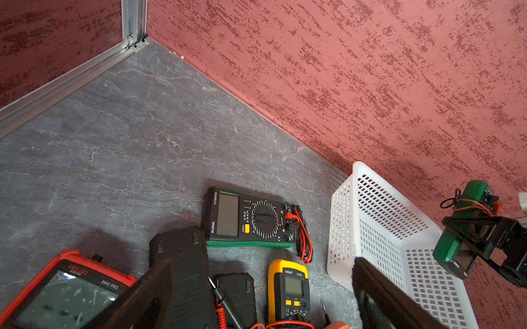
- Checking alignment with the green-edged multimeter at <244, 220>: does the arm go left or right? Format: JSON
- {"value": "left"}
- Which way must you shift to be aligned with the orange multimeter at <74, 288>: left or right? Format: JSON
- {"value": "left"}
- Give me the in-plane correction for aiming the gripper at the yellow multimeter at <288, 279>. I need it in cm. Roughly is fine. Format: JSON Count right and up as positive.
- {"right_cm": 4, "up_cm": -19}
- Which vertical adjustment, up or down in the camera picture, aims the jaws straight at the orange multimeter at <74, 288>? Format: JSON
- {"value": "down"}
- gripper pushed 12 cm where it points... still short of the green-edged multimeter at <244, 220>? Format: JSON
- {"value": true}
- Suppose you drive the end effector forward by 6 cm. Would you still come up short of the orange multimeter at <74, 288>? Format: JSON
- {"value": false}
